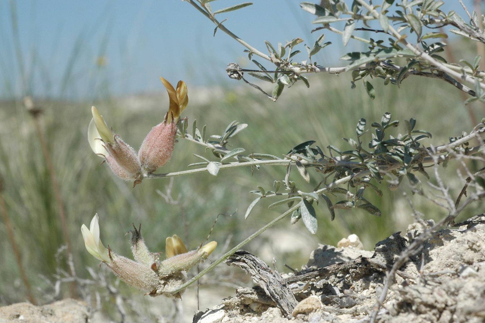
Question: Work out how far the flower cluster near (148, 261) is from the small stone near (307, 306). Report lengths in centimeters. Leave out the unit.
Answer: 4.3

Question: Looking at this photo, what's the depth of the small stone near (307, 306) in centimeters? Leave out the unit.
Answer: 15.6

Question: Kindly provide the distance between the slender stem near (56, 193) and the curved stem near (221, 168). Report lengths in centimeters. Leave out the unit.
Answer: 19.3

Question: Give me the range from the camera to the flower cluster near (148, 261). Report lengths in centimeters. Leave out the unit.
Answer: 16.2

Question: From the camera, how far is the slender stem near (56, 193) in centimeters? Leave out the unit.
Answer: 32.8

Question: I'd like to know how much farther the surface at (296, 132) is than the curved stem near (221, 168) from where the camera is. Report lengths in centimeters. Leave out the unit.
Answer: 24.8

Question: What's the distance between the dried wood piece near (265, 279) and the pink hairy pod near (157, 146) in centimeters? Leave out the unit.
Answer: 4.4

